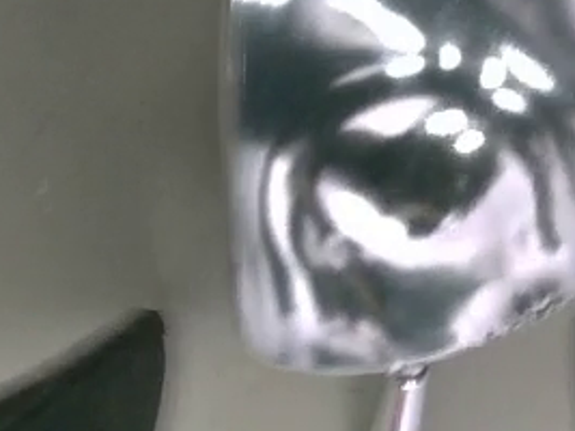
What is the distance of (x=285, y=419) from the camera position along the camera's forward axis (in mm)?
182

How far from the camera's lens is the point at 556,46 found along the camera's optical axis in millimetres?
118

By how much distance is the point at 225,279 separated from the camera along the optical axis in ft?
0.517

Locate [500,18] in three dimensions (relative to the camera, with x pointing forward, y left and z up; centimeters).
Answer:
(11.5, -3.0, 2.8)

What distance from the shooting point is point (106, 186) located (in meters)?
0.142

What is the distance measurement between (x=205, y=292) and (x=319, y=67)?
0.058 meters

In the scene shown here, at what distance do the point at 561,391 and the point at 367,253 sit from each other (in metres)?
0.098

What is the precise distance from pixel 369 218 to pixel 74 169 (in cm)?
4.9

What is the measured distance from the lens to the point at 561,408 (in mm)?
201

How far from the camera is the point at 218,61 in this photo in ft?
0.437

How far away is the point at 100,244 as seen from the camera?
0.148 m

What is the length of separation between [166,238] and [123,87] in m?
0.029

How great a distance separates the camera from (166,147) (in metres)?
0.140

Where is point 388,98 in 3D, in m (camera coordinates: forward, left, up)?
(0.117, -0.014, 0.016)

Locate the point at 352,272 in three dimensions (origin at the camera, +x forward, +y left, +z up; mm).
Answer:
(127, -10, -9)

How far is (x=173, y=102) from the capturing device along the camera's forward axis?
0.136 m

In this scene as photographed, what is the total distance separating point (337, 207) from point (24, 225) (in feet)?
0.177
